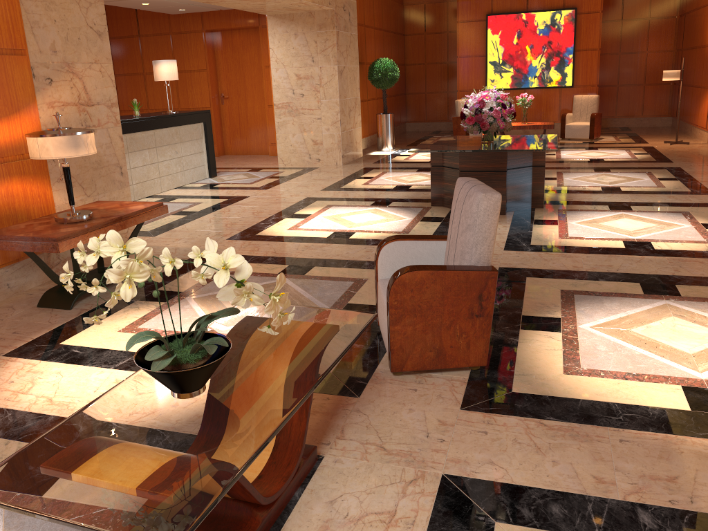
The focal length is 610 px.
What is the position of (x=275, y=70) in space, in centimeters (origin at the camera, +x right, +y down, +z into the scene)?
(-145, -314, 1132)

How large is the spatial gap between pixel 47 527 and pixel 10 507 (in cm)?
76

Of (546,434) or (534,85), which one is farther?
(534,85)

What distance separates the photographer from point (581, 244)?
5.57 metres

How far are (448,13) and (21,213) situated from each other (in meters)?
14.2

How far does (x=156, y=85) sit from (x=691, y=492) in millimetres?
13404

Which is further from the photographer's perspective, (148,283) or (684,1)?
(684,1)

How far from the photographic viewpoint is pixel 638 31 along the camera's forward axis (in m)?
15.4

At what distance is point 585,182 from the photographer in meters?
8.55

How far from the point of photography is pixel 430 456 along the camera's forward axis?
8.44 feet

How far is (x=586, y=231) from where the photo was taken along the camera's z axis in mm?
6014

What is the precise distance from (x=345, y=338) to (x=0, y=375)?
7.25 ft

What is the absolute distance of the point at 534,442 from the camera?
2640 millimetres

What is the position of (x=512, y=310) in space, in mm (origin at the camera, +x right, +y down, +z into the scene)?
(1062, 467, 4101)

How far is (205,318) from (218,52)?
39.9ft

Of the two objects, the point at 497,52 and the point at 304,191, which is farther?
the point at 497,52

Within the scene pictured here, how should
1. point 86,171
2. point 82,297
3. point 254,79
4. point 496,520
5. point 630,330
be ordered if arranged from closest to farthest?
point 496,520
point 630,330
point 82,297
point 86,171
point 254,79

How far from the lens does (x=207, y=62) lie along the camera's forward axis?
13.1 metres

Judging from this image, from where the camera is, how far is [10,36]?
15.4 feet

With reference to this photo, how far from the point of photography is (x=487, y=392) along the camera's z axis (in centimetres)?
307

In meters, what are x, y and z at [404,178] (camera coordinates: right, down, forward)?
(0.79, -0.98, 9.61)

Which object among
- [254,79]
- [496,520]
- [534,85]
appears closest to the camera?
[496,520]

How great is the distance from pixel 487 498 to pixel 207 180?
28.8ft
